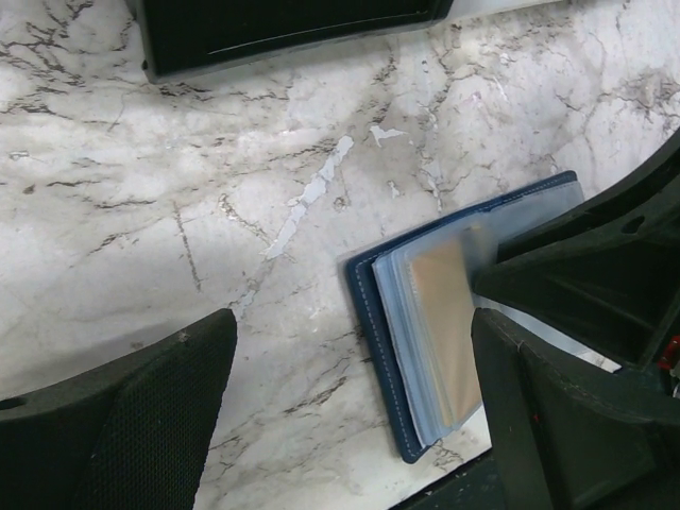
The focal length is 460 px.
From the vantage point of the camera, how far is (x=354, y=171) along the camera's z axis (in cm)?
20.1

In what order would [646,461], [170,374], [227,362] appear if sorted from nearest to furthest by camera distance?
1. [646,461]
2. [170,374]
3. [227,362]

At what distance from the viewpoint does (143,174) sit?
159 mm

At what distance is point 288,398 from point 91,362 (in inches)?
2.85

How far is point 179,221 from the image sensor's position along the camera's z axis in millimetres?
165

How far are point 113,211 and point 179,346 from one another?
68 mm

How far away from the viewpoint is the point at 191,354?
0.12 meters

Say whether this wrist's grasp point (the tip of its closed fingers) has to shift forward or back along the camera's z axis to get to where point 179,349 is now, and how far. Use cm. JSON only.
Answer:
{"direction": "back", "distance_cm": 4.1}

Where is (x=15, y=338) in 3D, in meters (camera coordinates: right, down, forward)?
(-0.095, 0.025, 0.142)

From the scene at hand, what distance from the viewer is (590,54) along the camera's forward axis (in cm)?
29.3

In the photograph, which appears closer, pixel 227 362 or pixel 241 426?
pixel 227 362

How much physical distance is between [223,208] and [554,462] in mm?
134

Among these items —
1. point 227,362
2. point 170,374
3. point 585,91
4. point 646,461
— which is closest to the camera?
point 646,461

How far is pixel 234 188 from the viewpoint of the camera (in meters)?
0.17

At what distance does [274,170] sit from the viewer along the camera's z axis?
7.16 inches

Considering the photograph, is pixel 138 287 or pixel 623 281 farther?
pixel 623 281

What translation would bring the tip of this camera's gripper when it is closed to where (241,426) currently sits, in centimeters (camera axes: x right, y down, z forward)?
(-4.2, 4.5, 2.9)

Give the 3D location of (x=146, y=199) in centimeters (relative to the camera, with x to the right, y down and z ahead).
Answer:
(-6.4, -1.9, 15.9)

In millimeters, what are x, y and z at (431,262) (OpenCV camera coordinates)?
(44, 4, 216)

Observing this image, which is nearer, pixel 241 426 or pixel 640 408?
pixel 640 408

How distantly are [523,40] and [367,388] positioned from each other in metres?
0.21

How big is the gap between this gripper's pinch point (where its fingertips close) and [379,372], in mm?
69

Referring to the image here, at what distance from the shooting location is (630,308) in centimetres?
18.0

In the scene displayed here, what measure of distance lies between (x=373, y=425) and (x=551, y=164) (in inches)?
7.42

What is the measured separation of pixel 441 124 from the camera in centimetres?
22.6

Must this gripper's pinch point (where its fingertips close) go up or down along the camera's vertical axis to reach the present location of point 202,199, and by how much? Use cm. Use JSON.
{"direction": "up", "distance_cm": 4.0}

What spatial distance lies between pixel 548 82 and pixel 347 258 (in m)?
0.18
